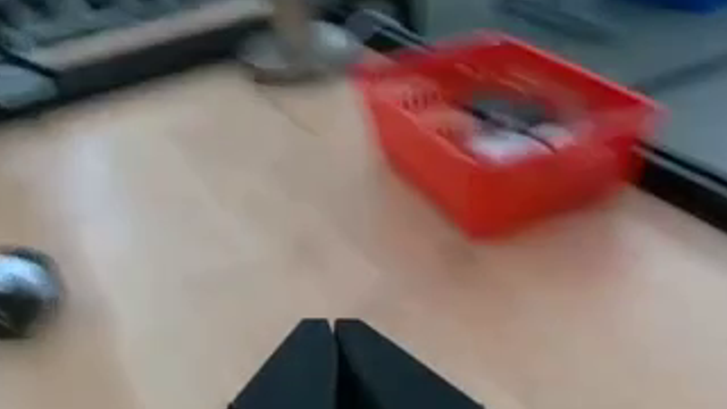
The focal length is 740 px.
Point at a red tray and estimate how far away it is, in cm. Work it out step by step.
Location: (494, 196)
Opposite edges: (393, 165), (613, 84)
Span in the image = sqrt((613 - 393)^2 + (165 - 84)^2) = 234 px
Actual span ≈ 13.0 cm
Depth = focal length * actual span / span in the image = 740 * 13.0 / 234 = 41.1 cm
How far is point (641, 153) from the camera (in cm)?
40.5
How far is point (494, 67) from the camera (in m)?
0.487
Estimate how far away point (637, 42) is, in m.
2.685
